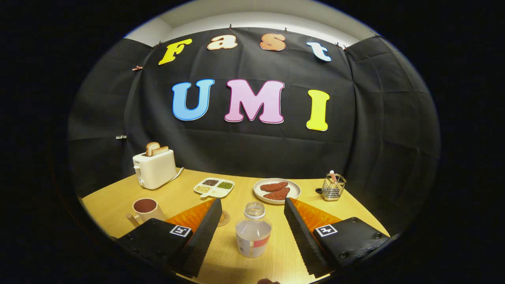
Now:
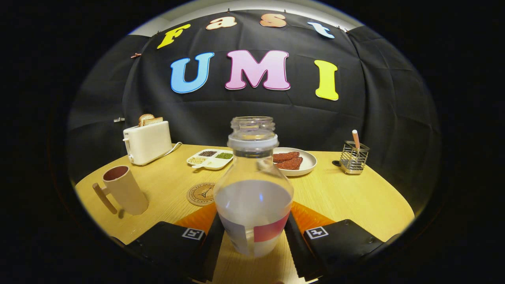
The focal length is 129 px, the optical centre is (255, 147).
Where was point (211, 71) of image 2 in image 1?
[211, 100]
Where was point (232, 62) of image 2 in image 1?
[231, 93]
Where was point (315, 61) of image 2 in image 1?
[309, 91]
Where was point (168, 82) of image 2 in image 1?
[170, 106]
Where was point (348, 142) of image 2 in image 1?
[329, 175]
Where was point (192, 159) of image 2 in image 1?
[198, 188]
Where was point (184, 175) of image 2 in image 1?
[193, 201]
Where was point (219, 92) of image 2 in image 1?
[218, 122]
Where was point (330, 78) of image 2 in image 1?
[321, 108]
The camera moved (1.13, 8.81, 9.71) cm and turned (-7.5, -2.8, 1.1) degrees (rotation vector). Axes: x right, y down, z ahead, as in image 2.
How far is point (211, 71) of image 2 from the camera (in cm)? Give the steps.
Same point in image 1: (211, 100)
Lens distortion: too large to triangulate
Estimated depth: about 59.2 cm
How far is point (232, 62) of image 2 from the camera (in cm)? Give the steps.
Same point in image 1: (231, 93)
Lens distortion: too large to triangulate
Estimated depth: about 57.2 cm
